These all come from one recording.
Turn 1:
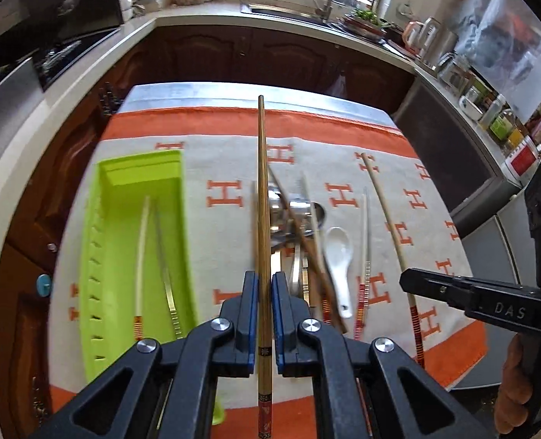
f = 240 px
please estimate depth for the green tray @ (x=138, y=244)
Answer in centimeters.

24.0

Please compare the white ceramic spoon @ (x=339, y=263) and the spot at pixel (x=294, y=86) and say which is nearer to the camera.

white ceramic spoon @ (x=339, y=263)

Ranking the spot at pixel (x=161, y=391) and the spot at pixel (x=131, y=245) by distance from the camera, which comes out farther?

spot at pixel (x=131, y=245)

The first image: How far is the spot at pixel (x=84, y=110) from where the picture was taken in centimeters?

32.2

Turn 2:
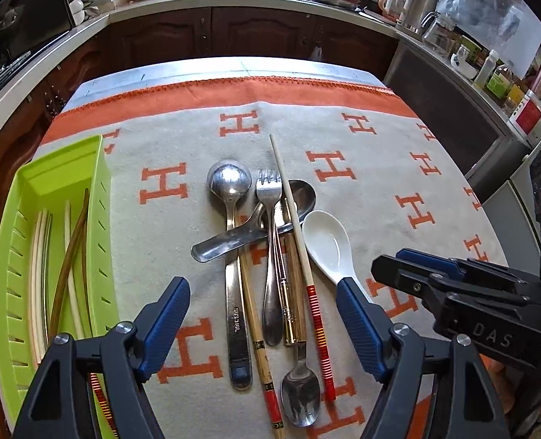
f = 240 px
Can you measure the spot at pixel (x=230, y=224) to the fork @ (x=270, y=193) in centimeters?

4.1

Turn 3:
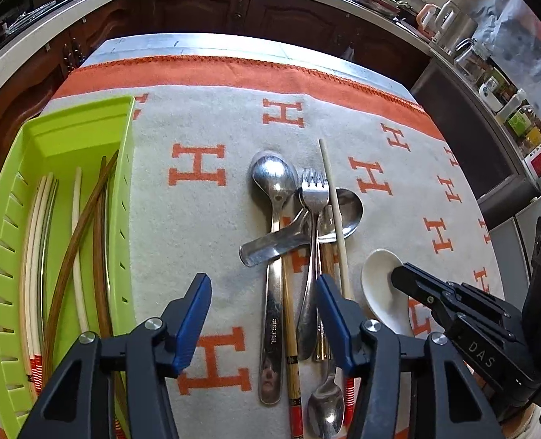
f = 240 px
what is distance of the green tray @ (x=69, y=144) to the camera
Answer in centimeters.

14.5

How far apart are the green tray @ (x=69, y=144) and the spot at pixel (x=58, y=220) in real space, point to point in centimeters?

7.3

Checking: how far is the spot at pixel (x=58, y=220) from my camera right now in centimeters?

12.6

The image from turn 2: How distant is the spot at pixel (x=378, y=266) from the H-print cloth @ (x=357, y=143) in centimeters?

18.9

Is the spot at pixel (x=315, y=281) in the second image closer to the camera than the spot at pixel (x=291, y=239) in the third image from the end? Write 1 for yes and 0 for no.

1

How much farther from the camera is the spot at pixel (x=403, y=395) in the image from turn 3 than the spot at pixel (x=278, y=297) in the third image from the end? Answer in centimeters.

3.9

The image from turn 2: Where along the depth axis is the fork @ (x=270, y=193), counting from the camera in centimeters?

19.2

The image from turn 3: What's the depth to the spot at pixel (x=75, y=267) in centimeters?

11.5

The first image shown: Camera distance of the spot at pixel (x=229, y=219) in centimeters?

28.5

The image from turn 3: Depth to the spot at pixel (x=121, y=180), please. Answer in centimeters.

12.4

